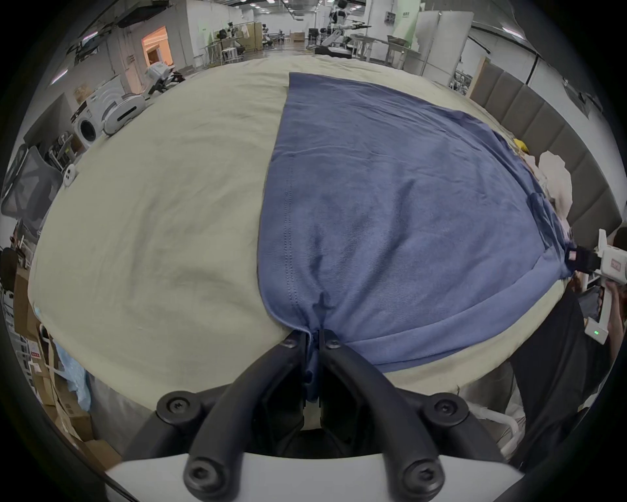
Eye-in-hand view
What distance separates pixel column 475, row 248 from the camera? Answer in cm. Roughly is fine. 14 centimetres from the camera.
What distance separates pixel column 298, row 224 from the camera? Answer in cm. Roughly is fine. 13 centimetres from the camera.
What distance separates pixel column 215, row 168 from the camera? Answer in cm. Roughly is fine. 15 centimetres from the camera.
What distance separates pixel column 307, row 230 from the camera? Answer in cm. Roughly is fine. 13 centimetres from the camera.
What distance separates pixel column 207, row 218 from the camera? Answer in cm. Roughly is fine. 13 centimetres from the camera.
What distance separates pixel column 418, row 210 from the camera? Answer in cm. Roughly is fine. 16 centimetres from the camera.
